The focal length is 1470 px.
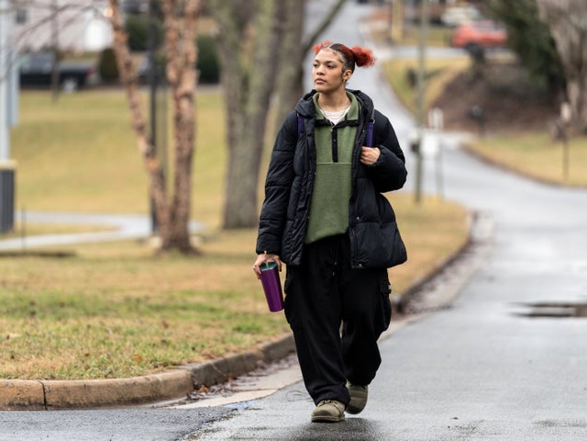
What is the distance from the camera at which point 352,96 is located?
8007 mm

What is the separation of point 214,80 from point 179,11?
127ft

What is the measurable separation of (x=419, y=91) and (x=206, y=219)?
6.04 metres

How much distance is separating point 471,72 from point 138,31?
58.1 ft

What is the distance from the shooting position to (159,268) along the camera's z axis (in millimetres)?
18158

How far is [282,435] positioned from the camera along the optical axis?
296 inches

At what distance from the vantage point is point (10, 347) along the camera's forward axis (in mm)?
9862

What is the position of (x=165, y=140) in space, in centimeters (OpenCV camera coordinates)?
(-259, -162, 2968)

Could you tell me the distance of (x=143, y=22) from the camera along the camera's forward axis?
71697mm

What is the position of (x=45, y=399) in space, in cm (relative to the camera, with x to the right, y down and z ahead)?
(-143, 103, 846)

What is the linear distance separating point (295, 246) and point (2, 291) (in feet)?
22.8

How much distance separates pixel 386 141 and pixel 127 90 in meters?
12.1

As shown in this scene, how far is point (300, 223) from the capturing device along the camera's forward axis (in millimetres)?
7762

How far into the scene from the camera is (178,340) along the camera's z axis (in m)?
10.8

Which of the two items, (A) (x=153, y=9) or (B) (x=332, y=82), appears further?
(A) (x=153, y=9)

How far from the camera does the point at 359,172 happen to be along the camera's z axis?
25.6 feet

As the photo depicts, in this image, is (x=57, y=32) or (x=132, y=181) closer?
(x=57, y=32)

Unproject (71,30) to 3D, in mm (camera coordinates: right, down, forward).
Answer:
(-11580, -9861, 76452)

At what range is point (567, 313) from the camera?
1442 centimetres

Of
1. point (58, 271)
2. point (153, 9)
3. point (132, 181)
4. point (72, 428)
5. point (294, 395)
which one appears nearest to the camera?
point (72, 428)

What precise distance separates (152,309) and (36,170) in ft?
129

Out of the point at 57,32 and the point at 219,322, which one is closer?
the point at 219,322

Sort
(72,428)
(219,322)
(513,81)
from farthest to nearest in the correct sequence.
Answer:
(513,81), (219,322), (72,428)
